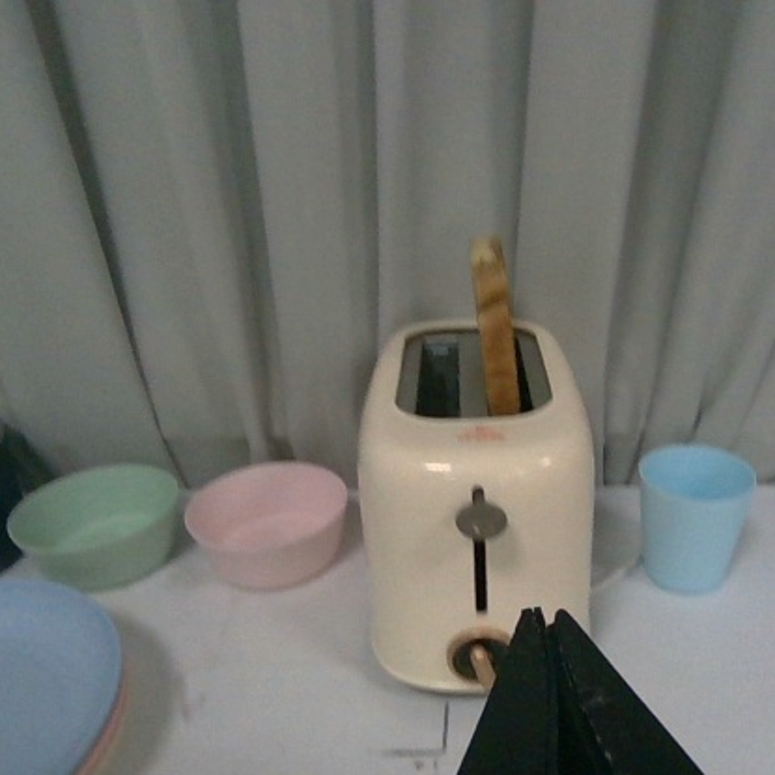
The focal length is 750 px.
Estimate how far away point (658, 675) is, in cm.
44.7
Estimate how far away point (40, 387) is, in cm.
55.9
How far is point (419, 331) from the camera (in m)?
0.516
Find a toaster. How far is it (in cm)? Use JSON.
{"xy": [477, 503], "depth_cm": 34.9}
